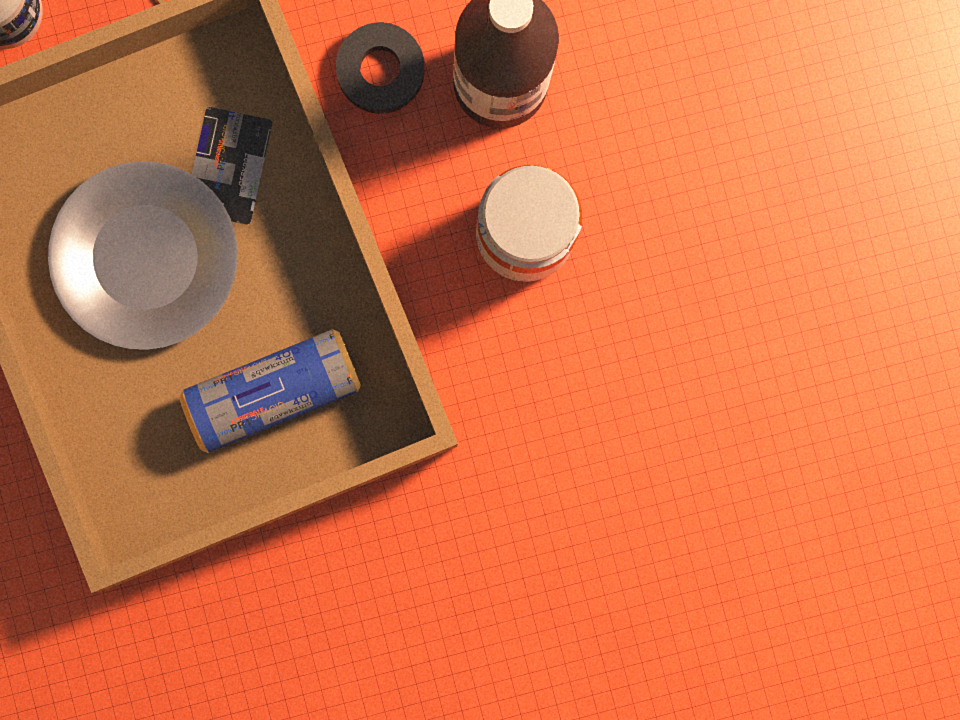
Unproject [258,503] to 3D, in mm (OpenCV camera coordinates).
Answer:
(-174, 113, 2082)

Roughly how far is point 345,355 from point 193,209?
17.4 cm

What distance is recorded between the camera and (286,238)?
6.878 ft

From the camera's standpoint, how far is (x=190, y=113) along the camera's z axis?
2.10 meters

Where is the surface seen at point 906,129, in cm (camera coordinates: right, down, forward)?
(34.1, -18.4, 211.3)

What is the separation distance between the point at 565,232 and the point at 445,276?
159mm

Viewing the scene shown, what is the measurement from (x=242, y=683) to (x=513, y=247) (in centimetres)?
41.2

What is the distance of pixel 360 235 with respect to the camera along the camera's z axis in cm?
202.5

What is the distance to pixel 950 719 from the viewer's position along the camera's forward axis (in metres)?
2.08

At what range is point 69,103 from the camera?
210.1 cm

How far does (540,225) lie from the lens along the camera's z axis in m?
1.97

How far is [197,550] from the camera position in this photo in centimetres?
202.5

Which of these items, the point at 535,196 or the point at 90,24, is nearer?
the point at 535,196

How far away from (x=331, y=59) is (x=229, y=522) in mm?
384

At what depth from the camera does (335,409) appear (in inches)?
82.21
